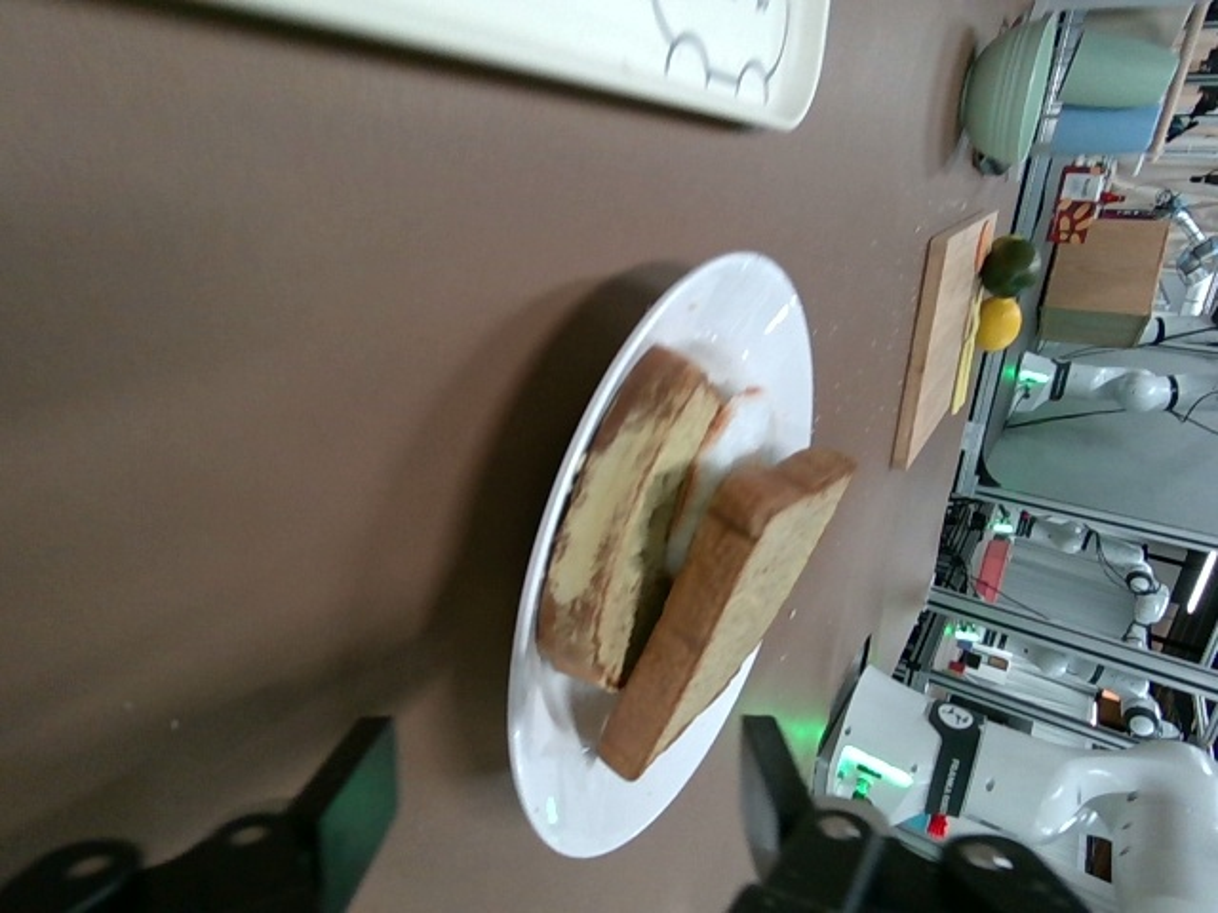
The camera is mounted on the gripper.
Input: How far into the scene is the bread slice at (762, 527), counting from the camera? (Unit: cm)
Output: 22.3
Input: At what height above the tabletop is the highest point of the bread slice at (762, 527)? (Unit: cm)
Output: 6.8
